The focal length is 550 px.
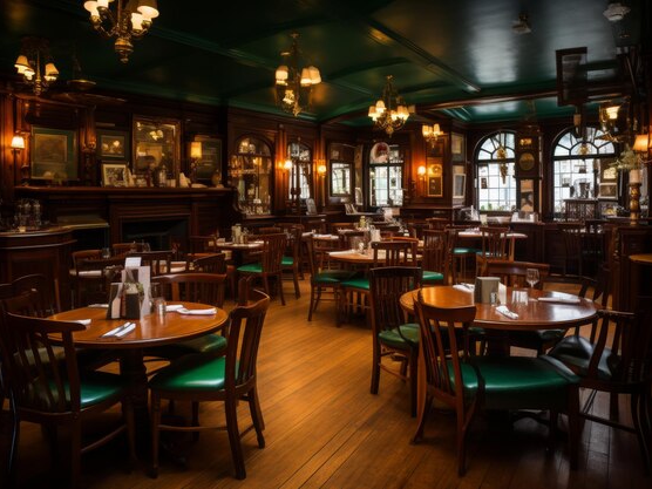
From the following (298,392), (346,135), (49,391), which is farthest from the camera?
(346,135)

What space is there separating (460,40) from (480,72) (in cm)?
190

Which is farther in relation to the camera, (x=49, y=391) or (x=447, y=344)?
(x=447, y=344)

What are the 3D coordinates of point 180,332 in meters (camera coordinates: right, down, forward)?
(-0.80, 0.48, 3.00)

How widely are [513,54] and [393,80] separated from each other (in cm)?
216

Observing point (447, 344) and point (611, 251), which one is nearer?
point (447, 344)

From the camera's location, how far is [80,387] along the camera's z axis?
278cm

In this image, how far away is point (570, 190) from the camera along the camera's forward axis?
12012mm

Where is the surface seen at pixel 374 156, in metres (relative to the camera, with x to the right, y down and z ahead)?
(1.25, -2.27, 14.09)

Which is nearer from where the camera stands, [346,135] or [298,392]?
[298,392]

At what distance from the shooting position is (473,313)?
9.33 feet

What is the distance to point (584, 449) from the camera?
329 cm

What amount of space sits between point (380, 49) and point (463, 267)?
455 centimetres

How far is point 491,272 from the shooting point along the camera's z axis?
450 cm

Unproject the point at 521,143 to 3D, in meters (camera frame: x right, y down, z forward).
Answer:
(4.28, -2.21, 12.02)

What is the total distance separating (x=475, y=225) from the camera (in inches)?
467

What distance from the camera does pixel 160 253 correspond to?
5244mm

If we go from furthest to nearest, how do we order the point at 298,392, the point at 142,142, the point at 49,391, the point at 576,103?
the point at 142,142 > the point at 576,103 > the point at 298,392 > the point at 49,391

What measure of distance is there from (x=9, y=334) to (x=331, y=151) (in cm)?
1102

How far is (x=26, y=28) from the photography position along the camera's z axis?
20.4ft

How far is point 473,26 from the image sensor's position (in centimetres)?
657

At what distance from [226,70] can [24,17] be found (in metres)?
3.18

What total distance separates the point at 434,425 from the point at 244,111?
8429 mm
